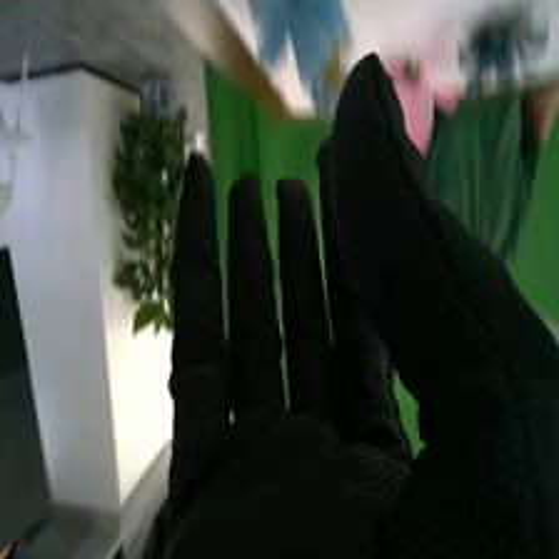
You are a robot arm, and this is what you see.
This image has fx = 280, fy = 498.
**The point at (425,101): more than 1.4 feet from the lens or not? Write 1 for yes and 0 for no.**
0

**The point at (136,462): more than 20 feet from the lens or not? Write 1 for yes and 0 for no.**
0

**The point at (155,450): more than 20 feet from the lens or not? Write 1 for yes and 0 for no.**
0

**The point at (138,223): more than 10 feet from the lens or not? Write 1 for yes and 0 for no.**
0

**The point at (118,425): more than 3.4 feet from the lens or not? Write 1 for yes and 0 for no.**
1

**The point at (145,98): more than 7 feet from the lens or not? Write 1 for yes and 0 for no.**
1

**Compute the depth of the point at (73,520) in camera coordinates. (in feet)**
8.4

